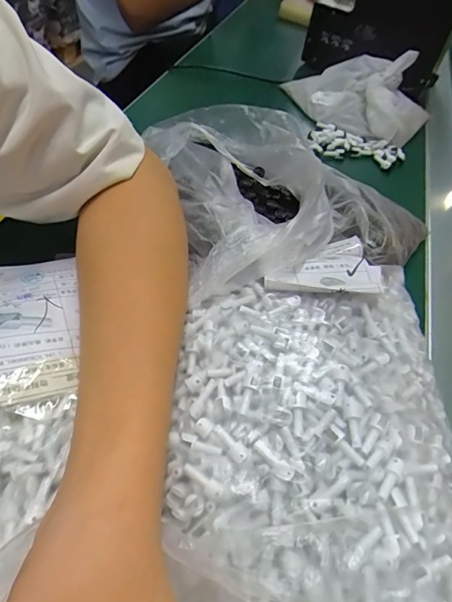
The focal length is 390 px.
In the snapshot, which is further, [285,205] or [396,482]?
[285,205]

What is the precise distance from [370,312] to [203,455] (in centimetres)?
13.7

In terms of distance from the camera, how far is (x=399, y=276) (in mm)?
296

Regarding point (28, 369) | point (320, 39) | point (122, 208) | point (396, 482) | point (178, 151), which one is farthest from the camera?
point (320, 39)

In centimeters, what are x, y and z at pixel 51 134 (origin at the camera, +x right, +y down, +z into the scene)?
(-9.8, -9.4, 22.2)

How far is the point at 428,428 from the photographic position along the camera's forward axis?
8.72 inches

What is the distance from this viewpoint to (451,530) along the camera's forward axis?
0.642 ft

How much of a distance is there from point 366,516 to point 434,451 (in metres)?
0.06

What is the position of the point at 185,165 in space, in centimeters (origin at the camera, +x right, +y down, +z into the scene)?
(-3.5, -11.8, 34.2)

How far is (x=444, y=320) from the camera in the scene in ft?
5.96

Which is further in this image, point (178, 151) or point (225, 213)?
point (178, 151)

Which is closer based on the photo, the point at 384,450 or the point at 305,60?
the point at 384,450

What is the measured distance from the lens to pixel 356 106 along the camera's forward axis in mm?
499

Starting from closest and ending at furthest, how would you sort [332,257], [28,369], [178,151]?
[28,369]
[332,257]
[178,151]

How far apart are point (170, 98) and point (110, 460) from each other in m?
0.54

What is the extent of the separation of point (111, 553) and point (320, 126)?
19.31 inches

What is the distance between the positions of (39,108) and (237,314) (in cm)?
16.3

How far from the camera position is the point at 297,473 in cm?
19.1

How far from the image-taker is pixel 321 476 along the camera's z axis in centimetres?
19.7

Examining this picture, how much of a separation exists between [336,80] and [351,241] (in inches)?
13.27

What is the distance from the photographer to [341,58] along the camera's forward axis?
1.914 feet

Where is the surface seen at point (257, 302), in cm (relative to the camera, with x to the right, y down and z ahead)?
(2.1, 0.1, 25.9)

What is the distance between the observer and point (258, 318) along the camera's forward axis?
0.813ft
